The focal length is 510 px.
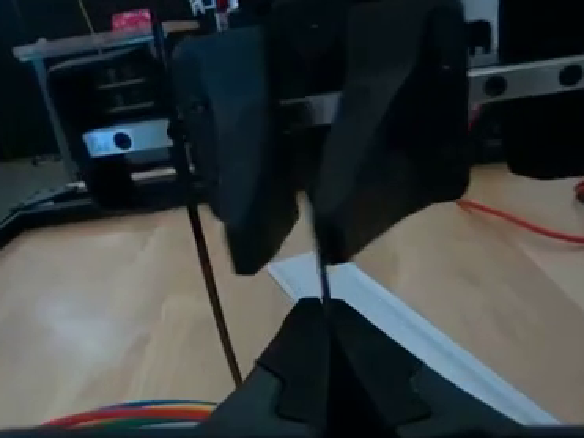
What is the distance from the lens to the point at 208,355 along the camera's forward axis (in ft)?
0.98

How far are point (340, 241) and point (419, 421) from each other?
4.8 centimetres

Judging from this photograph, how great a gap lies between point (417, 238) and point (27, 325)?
30.2 cm

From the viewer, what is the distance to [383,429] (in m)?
0.06

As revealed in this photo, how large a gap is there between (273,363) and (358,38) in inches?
3.90

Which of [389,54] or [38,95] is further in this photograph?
[38,95]

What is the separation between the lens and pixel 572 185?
18.31 inches

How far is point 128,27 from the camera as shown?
2662 mm

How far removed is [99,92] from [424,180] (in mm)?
115

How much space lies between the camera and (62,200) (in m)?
0.59

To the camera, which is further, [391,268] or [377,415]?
[391,268]

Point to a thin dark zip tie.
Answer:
(321, 268)

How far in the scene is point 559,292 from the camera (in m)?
0.31

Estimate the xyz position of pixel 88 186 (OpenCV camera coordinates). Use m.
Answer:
(-0.073, -0.011, 0.181)

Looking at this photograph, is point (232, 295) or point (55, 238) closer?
point (232, 295)

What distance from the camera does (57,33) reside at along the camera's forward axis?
388.2 cm

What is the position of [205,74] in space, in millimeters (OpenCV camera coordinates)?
(-25, -42, 149)

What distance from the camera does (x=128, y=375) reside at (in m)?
0.29
